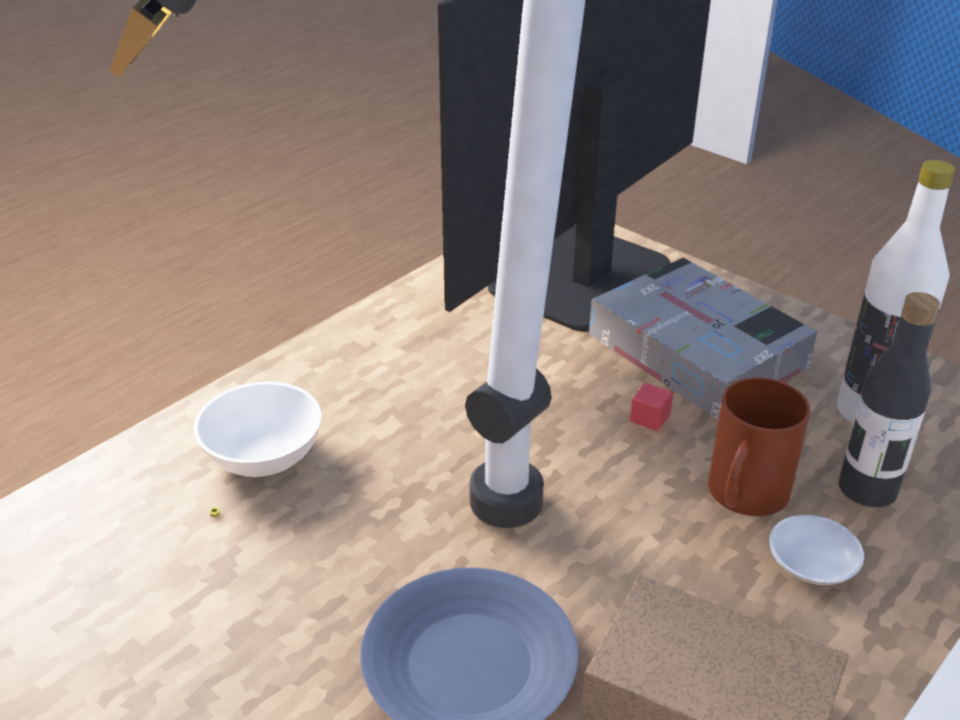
If you measured from the camera, would the box at pixel (699,332) or the bottle at pixel (891,409) be closer?
Answer:
the bottle
If you measured from the camera, would the plate at pixel (469,649) or the cube at pixel (651,406) be closer?
Answer:
the plate
If you measured from the camera, would the point at (33,391) or the point at (464,119) be closer?
Answer:
the point at (464,119)
If you measured from the camera, would the point at (121,146) or the point at (909,614) be closer?
Answer:
the point at (909,614)
